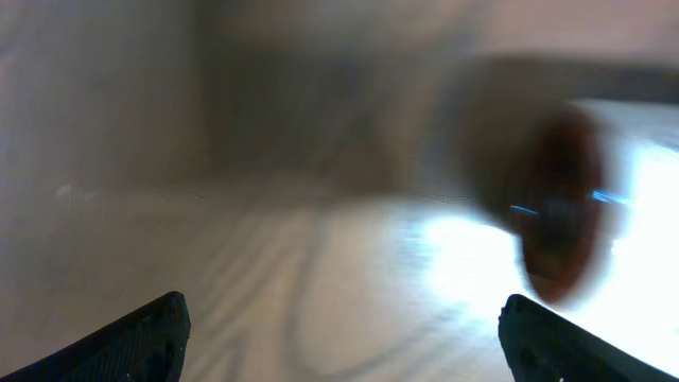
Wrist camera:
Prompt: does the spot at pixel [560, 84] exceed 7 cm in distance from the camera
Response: Yep.

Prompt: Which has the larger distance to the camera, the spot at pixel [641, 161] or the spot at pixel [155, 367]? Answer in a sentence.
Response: Of the two, the spot at pixel [641, 161] and the spot at pixel [155, 367], the farther is the spot at pixel [641, 161].

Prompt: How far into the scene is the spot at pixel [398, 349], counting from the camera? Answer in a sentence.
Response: The distance from the camera to the spot at pixel [398, 349] comes out to 17.3 cm.

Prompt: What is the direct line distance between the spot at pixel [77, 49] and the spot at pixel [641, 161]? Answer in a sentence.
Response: The distance from the spot at pixel [77, 49] to the spot at pixel [641, 161] is 25.5 cm.

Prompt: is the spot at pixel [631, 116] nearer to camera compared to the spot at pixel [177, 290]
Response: Yep.

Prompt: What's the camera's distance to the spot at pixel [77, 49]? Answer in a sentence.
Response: The depth of the spot at pixel [77, 49] is 16.7 cm.

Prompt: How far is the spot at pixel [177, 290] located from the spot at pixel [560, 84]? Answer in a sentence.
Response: A string stretched from the spot at pixel [177, 290] to the spot at pixel [560, 84] would measure 20.9 cm.

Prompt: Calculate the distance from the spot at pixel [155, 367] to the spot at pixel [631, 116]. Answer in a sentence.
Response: In the real scene, the spot at pixel [155, 367] and the spot at pixel [631, 116] are separated by 17.8 cm, point to point.

